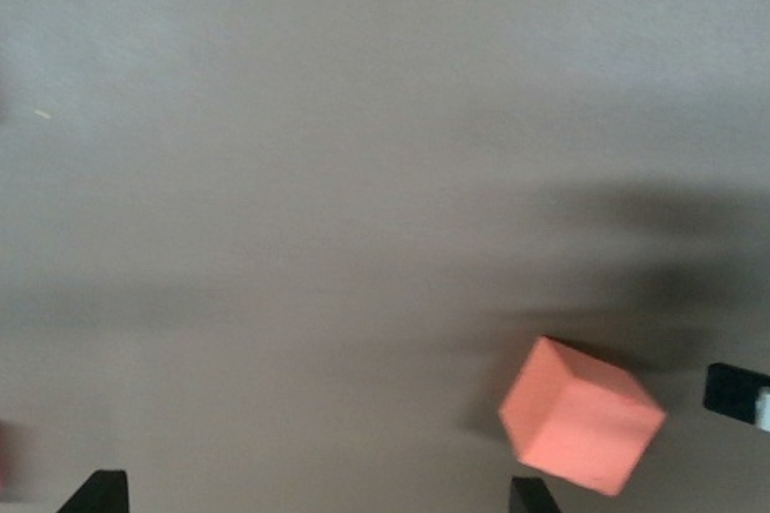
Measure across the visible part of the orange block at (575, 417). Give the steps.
True size ≈ 8.8 cm
Opposite edges: (508, 389), (647, 447)
Size in the image = √((647 - 508)² + (447 - 389)²) = 151 px
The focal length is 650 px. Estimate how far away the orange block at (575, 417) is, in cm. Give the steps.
Distance = focal length × true size / size in the image = 650 × 8.8 / 151 = 37.9 cm
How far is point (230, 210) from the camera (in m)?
0.389
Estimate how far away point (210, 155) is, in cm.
38.0
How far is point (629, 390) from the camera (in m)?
0.374
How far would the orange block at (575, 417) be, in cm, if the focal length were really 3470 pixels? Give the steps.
Distance = focal length × true size / size in the image = 3470 × 8.8 / 151 = 202.2 cm
